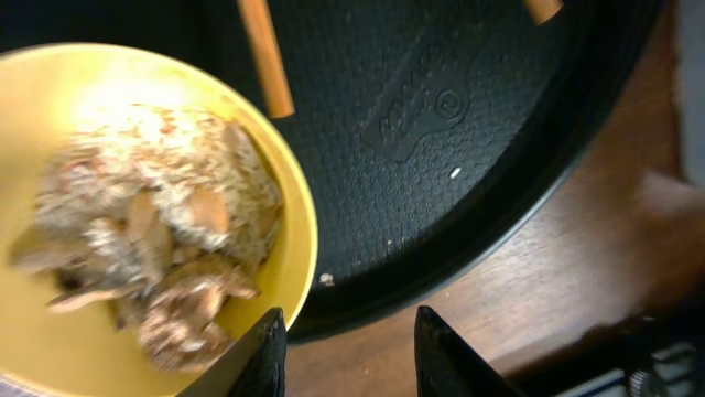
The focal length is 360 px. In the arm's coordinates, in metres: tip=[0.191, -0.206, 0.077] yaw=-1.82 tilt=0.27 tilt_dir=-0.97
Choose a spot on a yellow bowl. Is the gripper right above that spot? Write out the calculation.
Yellow bowl: pixel (67, 356)
Going straight down, the gripper lands at: (320, 228)
Offset right in the image ≈ -0.097 m
Offset up in the image ≈ -0.033 m
Image right, in the arm's axes = (cos(yaw), sin(yaw)) = (cos(-1.82), sin(-1.82)) = (-0.247, -0.969)
Image up, in the arm's axes = (-sin(yaw), cos(yaw)) = (0.969, -0.247)
Move = offset right * image right + offset up * image up = -0.097 * (-0.247, -0.969) + (-0.033) * (0.969, -0.247) = (-0.008, 0.102) m
Target = tip + move = (0.191, -0.206) + (-0.008, 0.102) = (0.183, -0.104) m
Distance to move = sqrt((-0.008)^2 + 0.102^2) = 0.102 m
Lined up (within 0.02 m)? 0.102 >= 0.02, so no
